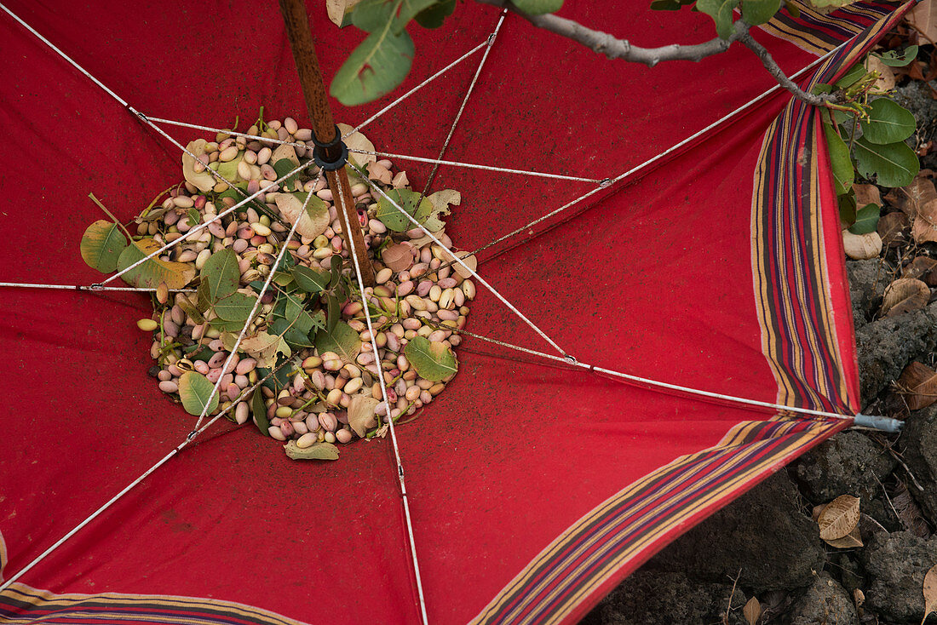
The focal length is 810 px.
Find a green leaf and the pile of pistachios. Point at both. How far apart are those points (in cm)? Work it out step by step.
Green leaf: at (374, 67), depth ≈ 57.9 cm
Pile of pistachios: at (296, 289), depth ≈ 91.1 cm
Offset across the image ≈ 19.6 cm
Depth offset = 91.1 - 57.9 = 33.2 cm
Straight-line distance = √(offset across the image² + depth offset²) = √(19.6² + 33.2²) = 38.6 cm
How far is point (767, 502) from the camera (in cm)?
93.7
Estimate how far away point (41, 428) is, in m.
0.748
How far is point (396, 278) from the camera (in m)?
0.955
